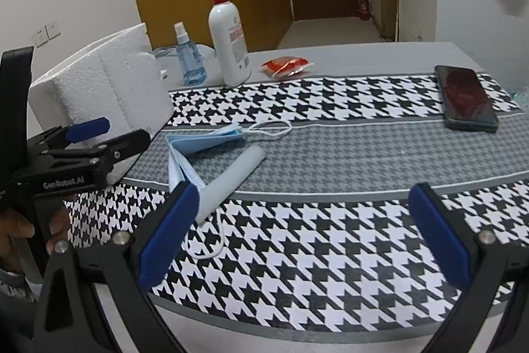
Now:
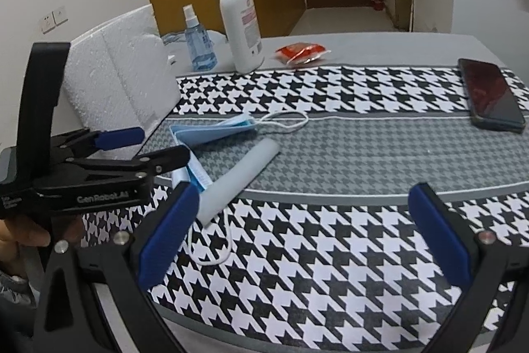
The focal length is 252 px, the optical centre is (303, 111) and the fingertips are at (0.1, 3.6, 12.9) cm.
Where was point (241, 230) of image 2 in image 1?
[232, 226]
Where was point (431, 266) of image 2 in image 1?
[404, 254]
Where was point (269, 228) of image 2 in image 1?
[257, 224]
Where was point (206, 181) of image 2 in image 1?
[200, 185]
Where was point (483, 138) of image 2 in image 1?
[456, 138]
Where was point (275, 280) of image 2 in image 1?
[264, 269]
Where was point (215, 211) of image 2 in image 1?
[209, 211]
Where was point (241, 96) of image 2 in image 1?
[230, 108]
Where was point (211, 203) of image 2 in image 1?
[204, 204]
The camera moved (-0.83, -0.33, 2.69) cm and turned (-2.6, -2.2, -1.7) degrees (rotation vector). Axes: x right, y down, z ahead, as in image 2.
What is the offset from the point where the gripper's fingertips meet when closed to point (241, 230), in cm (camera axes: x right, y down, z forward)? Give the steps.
Match in image 1: (232, 226)
Lens distortion: too large to triangulate
Depth by eye ≈ 18.5 cm
Right of the camera ≈ -5.1 cm
Down from the camera ≈ 9.7 cm
From the fingertips = (right, down, depth) - fingertips = (-5.1, 9.7, 18.5) - (0.1, 3.6, 12.9) = (-5.2, 6.1, 5.6) cm
Between the fingers? no
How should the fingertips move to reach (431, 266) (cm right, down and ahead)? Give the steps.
Match in image 1: (404, 254)
Lens distortion: too large to triangulate
Depth by eye ≈ 13.6 cm
Right of the camera ≈ 9.0 cm
Down from the camera ≈ 11.0 cm
From the fingertips = (right, down, depth) - fingertips = (9.0, 11.0, 13.6) - (0.1, 3.6, 12.9) = (8.9, 7.4, 0.7) cm
Between the fingers? no
